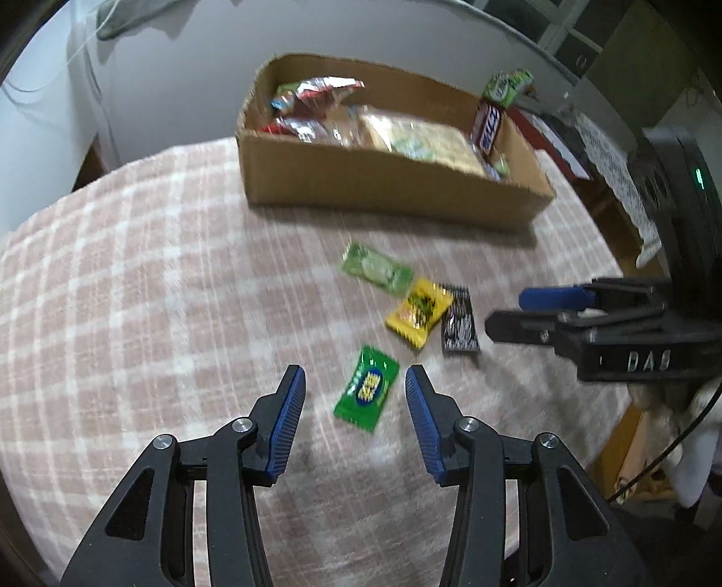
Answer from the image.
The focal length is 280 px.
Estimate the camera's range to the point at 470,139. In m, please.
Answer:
0.246
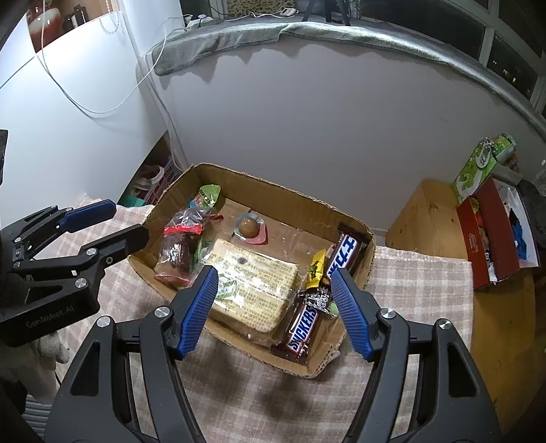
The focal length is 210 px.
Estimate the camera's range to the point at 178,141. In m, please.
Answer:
0.724
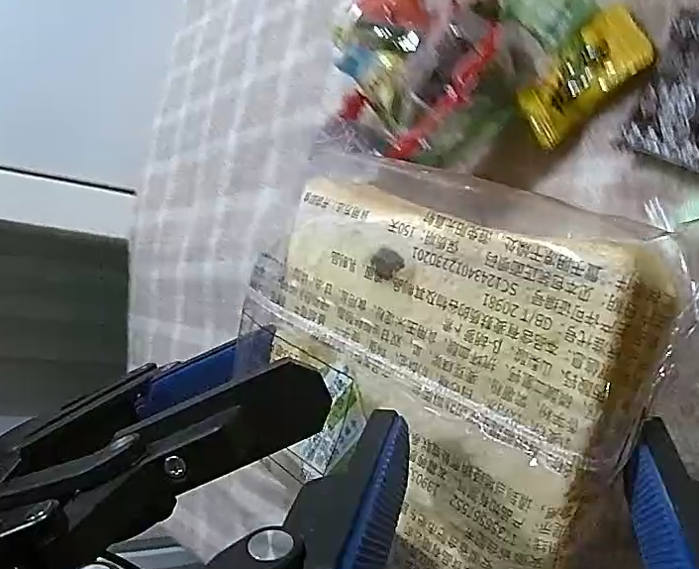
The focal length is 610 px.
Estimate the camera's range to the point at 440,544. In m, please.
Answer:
0.118
